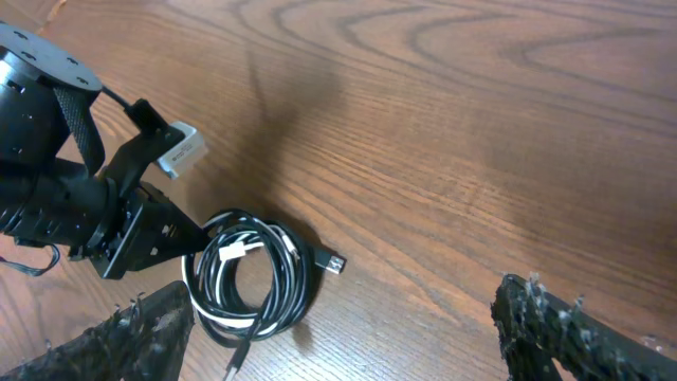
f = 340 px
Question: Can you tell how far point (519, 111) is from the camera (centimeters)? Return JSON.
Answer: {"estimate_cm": 29.8}

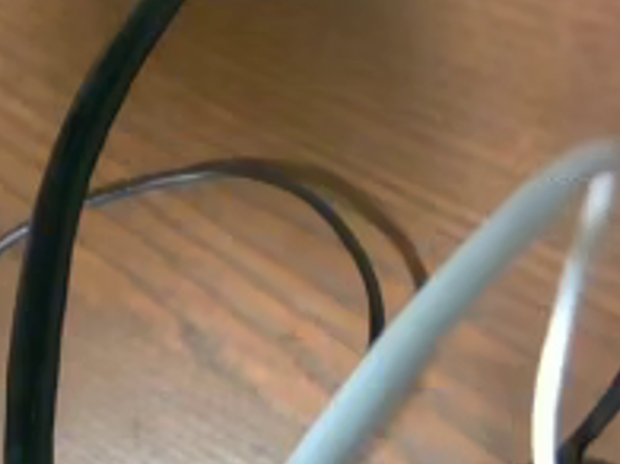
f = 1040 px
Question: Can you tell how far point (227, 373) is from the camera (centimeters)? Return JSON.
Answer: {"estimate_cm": 38.8}

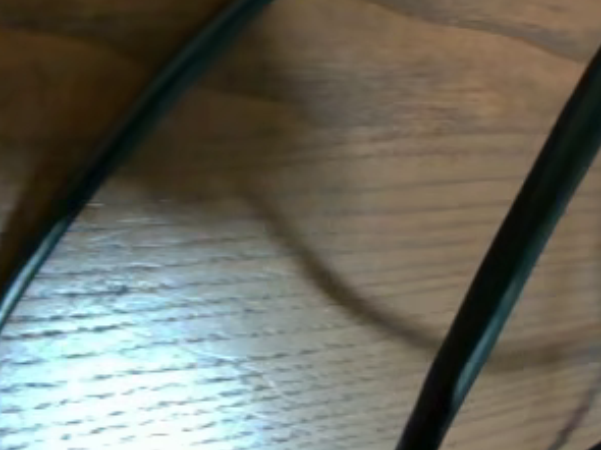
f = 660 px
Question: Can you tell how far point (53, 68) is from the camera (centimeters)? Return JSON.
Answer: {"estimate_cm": 10.7}

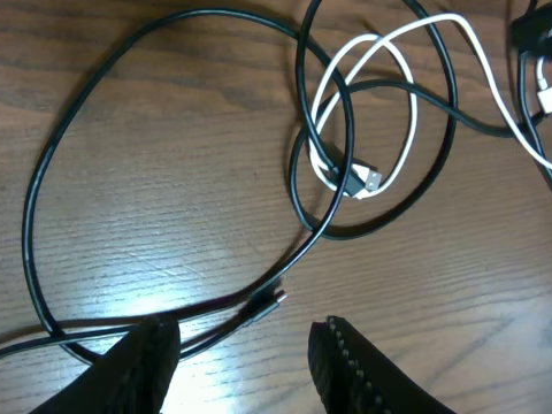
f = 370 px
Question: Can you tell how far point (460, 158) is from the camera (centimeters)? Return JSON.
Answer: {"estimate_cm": 27.1}

